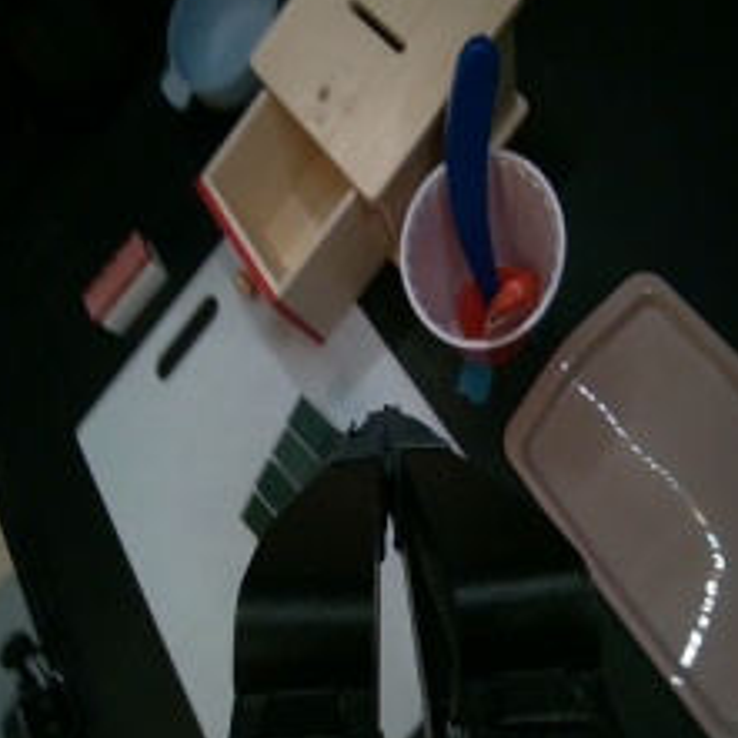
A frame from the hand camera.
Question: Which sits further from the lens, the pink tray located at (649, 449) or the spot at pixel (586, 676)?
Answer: The pink tray located at (649, 449).

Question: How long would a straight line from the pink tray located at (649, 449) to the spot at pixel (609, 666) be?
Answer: 11.7 cm.

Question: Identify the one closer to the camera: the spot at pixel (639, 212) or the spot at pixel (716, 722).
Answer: The spot at pixel (716, 722).

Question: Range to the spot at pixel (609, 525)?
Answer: 37.1 cm.

